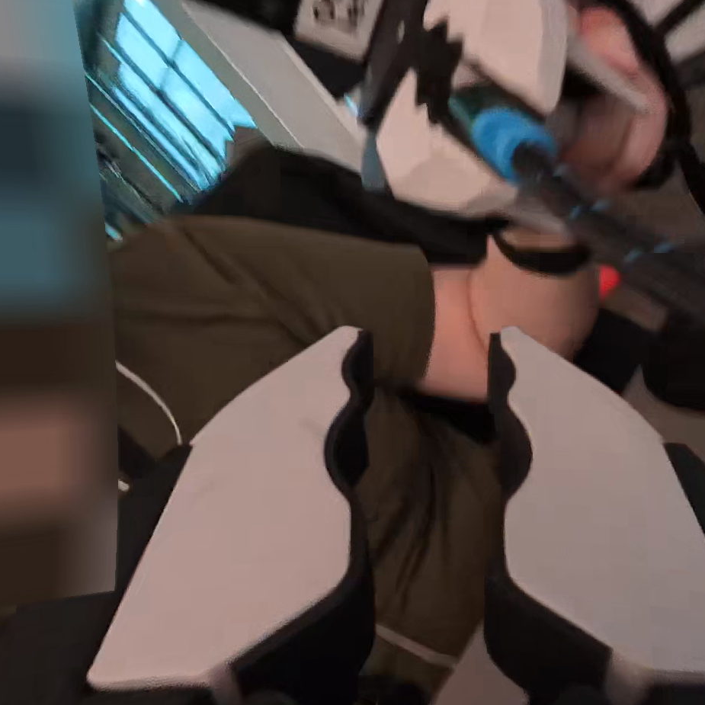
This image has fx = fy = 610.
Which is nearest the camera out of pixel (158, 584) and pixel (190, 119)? Pixel (158, 584).
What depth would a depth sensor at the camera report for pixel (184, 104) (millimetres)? 4871mm.
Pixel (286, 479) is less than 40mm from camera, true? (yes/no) No.
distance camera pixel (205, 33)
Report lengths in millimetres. 3994mm.
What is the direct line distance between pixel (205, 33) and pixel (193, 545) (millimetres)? 4465mm.
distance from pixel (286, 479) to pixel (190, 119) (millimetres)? 5303mm.
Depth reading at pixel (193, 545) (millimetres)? 80mm.
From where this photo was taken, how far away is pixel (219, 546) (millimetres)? 80mm.
